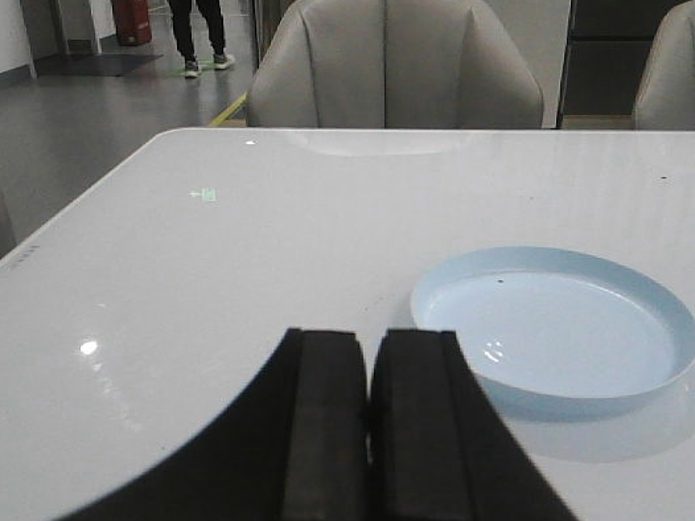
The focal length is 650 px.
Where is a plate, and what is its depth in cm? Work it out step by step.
Position in the image: (571, 332)
Edges: (411, 302), (694, 358)
Size in the image = sqrt((694 - 411)**2 + (358 - 302)**2) = 288 px
True size ~ 18.3 cm
Distance from the camera = focal length * true size / size in the image = 650 * 18.3 / 288 = 41.3 cm
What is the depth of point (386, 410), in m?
0.091
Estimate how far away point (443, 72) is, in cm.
113.0
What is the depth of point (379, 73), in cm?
115.7
